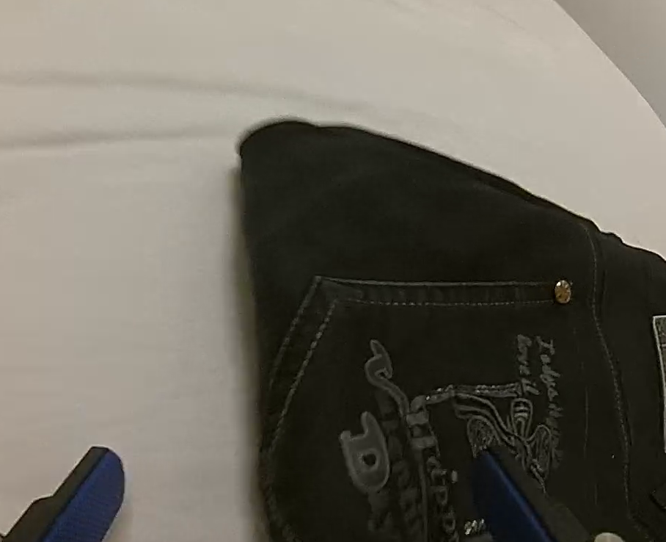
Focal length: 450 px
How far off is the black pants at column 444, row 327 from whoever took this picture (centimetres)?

About 15.1 centimetres

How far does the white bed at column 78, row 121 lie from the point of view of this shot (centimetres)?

About 18.1 centimetres

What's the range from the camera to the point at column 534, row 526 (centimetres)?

About 7.3 centimetres

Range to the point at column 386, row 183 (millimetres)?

About 171 millimetres

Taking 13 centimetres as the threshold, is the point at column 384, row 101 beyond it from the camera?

Yes

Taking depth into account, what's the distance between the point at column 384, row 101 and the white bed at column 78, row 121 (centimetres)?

About 16.2 centimetres

